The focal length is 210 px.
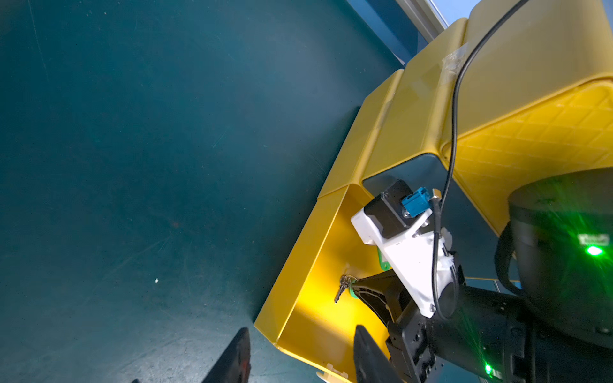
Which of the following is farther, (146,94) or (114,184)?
(146,94)

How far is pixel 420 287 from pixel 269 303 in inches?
5.13

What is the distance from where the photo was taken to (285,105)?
10.60 inches

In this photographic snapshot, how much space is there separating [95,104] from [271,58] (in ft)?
0.615

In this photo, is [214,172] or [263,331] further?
[214,172]

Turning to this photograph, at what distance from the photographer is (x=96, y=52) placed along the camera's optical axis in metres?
0.181

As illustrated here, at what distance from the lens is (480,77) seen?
0.483 ft

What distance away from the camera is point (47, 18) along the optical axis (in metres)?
0.169

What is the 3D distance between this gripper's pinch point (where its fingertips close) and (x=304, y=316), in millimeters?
152

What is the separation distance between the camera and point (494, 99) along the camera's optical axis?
127 mm

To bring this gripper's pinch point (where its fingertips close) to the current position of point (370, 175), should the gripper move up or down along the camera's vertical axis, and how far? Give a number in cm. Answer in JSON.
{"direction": "up", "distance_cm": 7.4}

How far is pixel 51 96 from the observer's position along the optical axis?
0.162 metres

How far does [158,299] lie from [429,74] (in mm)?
306

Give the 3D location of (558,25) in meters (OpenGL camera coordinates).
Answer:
(0.141, 0.092, -0.119)

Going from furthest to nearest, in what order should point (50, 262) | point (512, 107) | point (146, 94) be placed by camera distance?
point (146, 94)
point (50, 262)
point (512, 107)

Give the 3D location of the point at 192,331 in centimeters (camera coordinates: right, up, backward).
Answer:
(-9.4, -10.2, -18.2)

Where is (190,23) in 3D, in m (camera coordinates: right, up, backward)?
(-0.118, 0.177, -0.226)

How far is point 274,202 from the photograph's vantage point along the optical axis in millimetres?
239

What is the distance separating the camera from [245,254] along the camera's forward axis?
0.215 m

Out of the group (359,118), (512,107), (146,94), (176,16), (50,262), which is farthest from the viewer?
(359,118)

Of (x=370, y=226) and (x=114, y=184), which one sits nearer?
(x=370, y=226)

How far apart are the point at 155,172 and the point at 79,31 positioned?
0.401 ft

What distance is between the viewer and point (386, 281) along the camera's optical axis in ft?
0.665

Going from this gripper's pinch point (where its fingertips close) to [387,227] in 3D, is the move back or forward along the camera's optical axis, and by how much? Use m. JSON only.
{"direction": "forward", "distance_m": 0.054}

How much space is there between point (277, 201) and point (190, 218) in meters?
0.088

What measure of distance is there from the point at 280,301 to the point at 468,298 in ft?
0.478

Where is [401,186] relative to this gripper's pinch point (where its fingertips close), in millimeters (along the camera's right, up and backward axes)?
(74, 61, -65)
